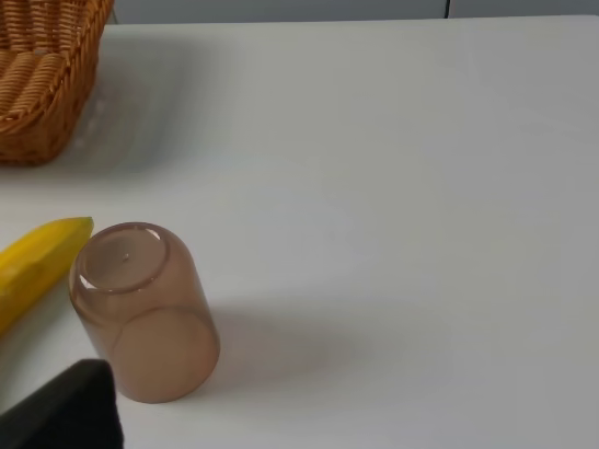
The distance separating the banana from the fingertips is 36.6 cm.
